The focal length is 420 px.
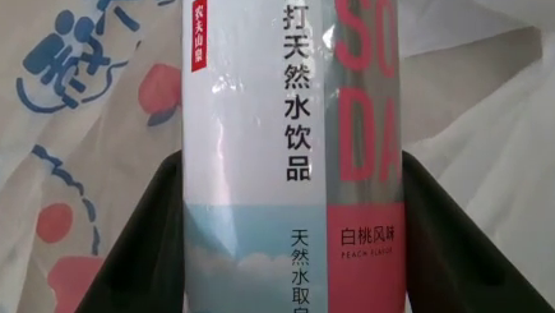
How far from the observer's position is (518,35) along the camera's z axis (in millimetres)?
174

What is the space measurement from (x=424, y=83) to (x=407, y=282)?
0.323 ft

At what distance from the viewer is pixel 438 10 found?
7.23 inches

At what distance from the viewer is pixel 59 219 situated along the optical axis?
6.26 inches

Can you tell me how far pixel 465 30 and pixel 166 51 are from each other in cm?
12.3

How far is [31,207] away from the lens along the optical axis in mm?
155

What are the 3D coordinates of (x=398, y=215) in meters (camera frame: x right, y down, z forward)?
(0.027, 0.013, 0.096)

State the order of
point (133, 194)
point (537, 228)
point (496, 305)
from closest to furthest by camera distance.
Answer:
1. point (496, 305)
2. point (537, 228)
3. point (133, 194)

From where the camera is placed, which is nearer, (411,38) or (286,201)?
(286,201)

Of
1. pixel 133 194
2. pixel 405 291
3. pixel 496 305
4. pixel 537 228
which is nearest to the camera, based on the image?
pixel 496 305

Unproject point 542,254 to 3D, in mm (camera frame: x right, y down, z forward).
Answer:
(81, 30, 132)

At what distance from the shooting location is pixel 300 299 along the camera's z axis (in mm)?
83

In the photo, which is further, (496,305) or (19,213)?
(19,213)

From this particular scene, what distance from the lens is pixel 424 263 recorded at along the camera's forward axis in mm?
91

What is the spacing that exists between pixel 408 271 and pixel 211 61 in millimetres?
66

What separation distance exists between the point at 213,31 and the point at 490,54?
129 mm

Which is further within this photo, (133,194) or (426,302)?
(133,194)

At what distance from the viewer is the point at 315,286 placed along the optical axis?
0.083m

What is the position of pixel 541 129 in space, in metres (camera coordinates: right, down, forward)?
(0.090, -0.009, 0.150)

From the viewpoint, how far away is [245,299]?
84 mm

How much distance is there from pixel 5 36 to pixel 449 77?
0.548 ft

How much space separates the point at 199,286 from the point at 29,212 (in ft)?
0.335

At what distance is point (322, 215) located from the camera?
0.277 feet
